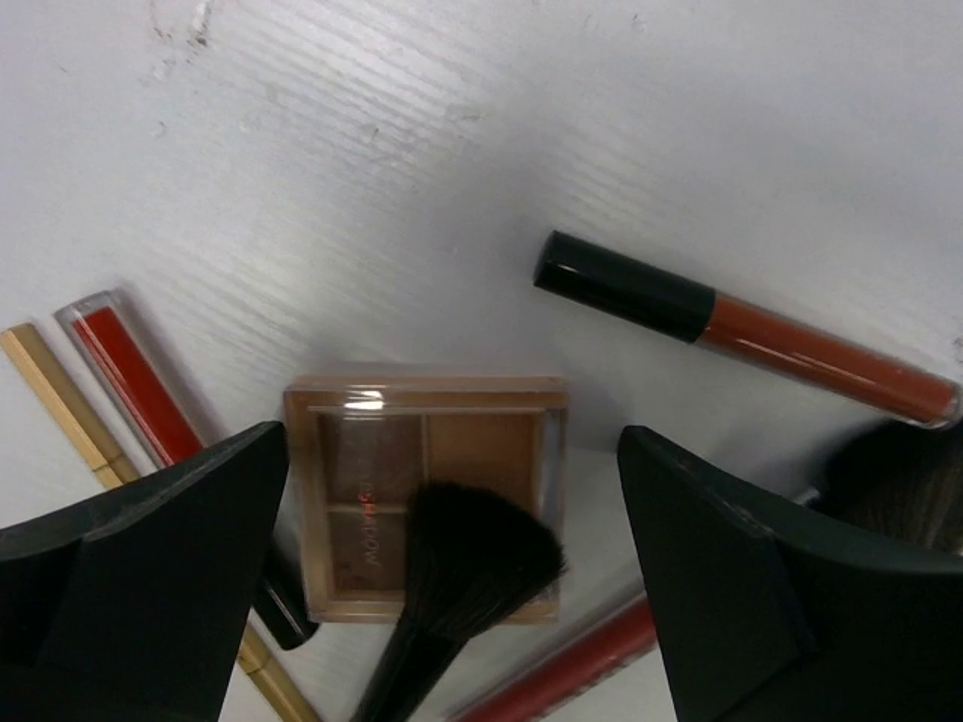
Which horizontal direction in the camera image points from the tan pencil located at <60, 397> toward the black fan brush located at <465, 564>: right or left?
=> right
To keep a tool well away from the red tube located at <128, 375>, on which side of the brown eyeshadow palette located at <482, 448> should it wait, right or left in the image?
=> right
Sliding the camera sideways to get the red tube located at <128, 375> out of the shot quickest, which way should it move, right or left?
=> right
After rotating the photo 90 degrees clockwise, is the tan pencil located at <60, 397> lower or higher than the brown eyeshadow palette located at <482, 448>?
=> higher
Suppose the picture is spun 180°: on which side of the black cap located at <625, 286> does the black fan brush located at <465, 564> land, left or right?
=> right
